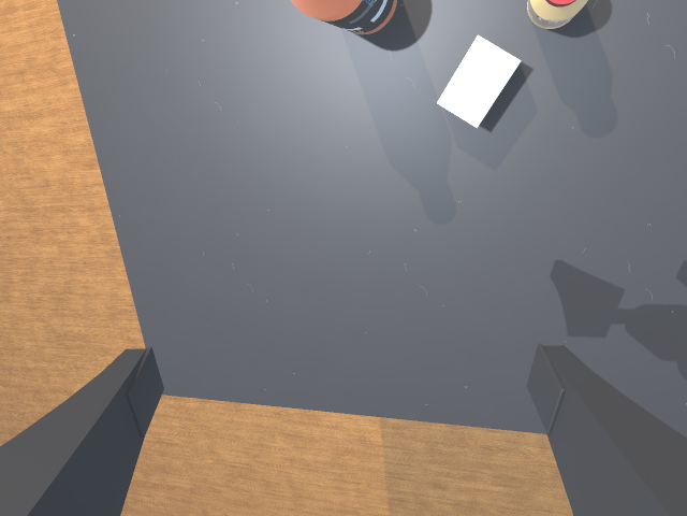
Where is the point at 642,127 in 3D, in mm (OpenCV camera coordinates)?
(269, -118, 432)

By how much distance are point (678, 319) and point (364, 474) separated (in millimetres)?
1560

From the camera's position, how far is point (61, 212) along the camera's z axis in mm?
1855

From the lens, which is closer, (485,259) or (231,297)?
(485,259)

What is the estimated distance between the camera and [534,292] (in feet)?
1.670

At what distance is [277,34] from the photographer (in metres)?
0.504

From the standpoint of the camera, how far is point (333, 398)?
2.076 feet

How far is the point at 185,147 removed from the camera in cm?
58.1

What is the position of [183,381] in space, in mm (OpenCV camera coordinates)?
(-236, 181, 706)

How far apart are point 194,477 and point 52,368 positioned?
81.3 cm

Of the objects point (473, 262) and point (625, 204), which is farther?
point (473, 262)

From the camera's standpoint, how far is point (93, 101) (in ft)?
1.965

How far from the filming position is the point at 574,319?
505 mm

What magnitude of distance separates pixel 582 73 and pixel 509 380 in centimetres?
32.8

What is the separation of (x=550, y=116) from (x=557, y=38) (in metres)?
0.068

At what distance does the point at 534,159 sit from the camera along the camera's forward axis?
468 millimetres

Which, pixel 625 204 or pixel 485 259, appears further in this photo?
pixel 485 259
